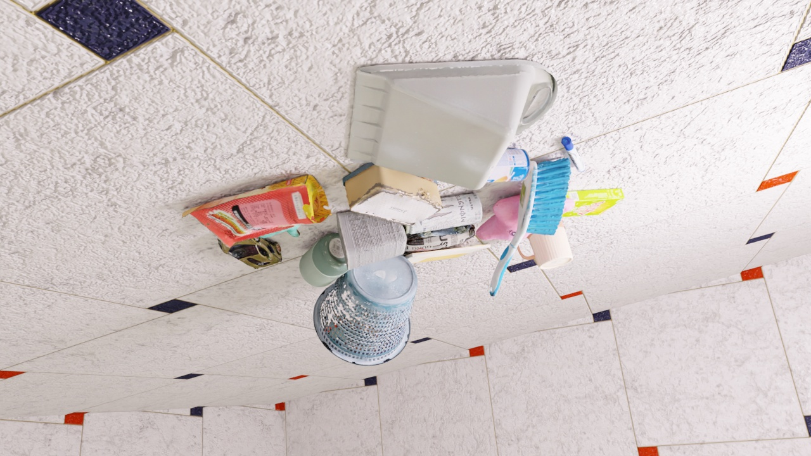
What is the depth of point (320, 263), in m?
1.12
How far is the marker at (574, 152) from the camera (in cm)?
101.6
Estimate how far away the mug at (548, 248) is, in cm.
131.9
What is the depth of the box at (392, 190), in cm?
95.9
